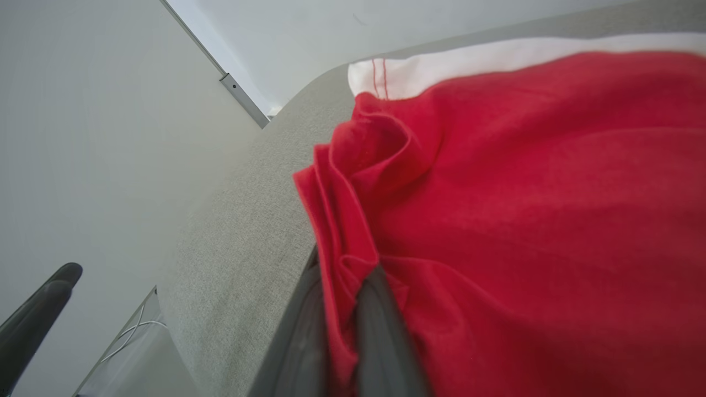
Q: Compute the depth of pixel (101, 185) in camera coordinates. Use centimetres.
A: 61.4 centimetres
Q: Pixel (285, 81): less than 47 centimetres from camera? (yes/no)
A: no
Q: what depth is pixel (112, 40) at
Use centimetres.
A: 59.1 centimetres
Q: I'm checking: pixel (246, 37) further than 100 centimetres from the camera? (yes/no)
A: no
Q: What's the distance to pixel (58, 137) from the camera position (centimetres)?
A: 54.4 centimetres
